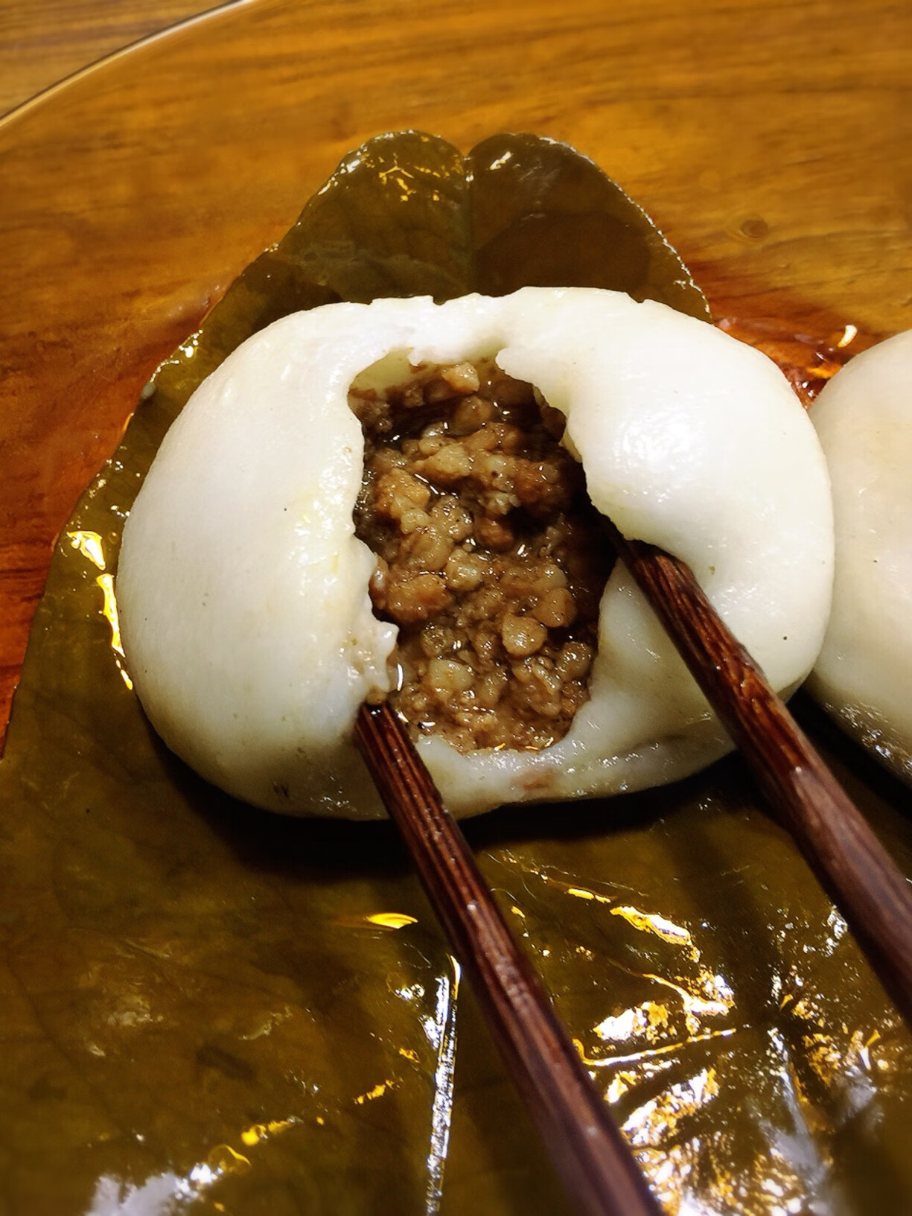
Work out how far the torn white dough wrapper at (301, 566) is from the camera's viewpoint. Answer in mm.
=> ~117 mm.
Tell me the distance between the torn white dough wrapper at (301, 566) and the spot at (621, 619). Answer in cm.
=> ~3.1 cm.
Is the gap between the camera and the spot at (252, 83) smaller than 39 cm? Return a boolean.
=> True
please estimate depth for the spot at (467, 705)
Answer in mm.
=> ~125 mm.
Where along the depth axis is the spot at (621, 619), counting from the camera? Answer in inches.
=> ~4.8 in.
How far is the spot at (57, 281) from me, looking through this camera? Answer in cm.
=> ~16.0 cm.
